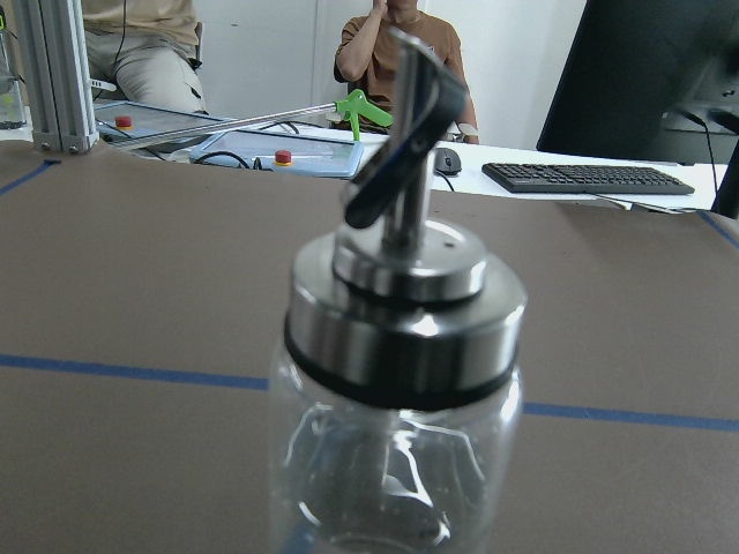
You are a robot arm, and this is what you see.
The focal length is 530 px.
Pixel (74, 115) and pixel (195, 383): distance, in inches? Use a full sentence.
The distance separating pixel (74, 115) and pixel (195, 383) is roughly 17.9 inches.

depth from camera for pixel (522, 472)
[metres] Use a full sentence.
The distance between the lens and pixel (522, 472) is 0.287 metres.

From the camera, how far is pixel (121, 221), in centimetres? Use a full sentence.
From where the picture was taken, pixel (121, 221) is about 50.5 centimetres away.

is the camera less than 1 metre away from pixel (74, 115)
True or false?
True.

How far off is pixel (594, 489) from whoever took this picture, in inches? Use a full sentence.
From the viewpoint of this photo, pixel (594, 489) is 11.1 inches away.

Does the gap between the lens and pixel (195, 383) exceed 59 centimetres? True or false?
False.

